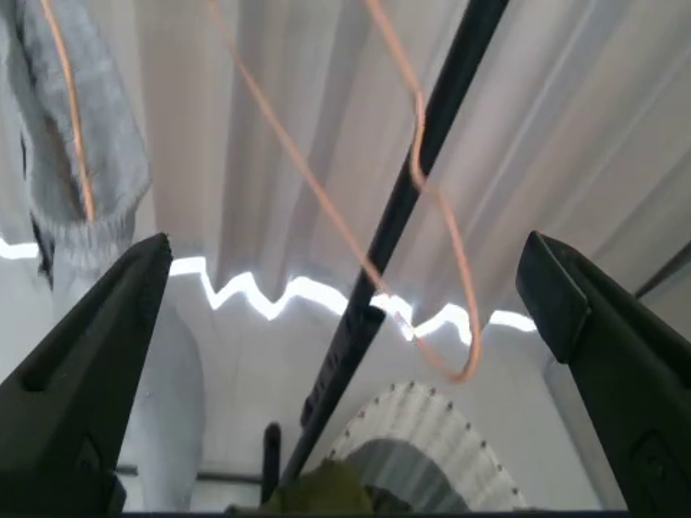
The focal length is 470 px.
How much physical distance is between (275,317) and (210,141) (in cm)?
51.2

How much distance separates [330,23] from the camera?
819 millimetres

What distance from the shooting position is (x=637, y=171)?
1.050m

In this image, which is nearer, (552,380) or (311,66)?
(311,66)

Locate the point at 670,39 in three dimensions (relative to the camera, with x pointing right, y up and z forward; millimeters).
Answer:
(567, 385, 853)

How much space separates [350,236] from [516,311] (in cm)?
58.3

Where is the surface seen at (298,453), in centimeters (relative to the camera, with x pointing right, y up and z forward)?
(-6.9, -28.6, 67.9)

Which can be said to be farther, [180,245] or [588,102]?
[180,245]

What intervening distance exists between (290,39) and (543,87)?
485 millimetres

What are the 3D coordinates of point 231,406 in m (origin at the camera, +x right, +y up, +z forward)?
(-0.269, -0.345, 1.076)

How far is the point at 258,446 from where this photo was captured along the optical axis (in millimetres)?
1034

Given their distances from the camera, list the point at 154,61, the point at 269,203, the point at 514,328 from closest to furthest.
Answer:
the point at 154,61 < the point at 269,203 < the point at 514,328

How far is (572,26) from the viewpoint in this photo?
2.722 ft

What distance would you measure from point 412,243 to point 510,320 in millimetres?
429

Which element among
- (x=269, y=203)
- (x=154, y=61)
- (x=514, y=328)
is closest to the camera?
(x=154, y=61)

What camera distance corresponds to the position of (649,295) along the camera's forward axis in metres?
1.189

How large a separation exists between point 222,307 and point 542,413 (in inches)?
35.87

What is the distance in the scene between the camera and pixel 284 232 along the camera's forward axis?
45.50 inches

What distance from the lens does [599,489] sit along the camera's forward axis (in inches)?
46.35

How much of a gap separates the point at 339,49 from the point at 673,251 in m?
0.951

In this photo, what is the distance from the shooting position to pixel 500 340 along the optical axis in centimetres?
139.9

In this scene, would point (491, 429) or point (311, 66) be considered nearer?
point (311, 66)

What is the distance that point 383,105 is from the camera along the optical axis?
938 millimetres
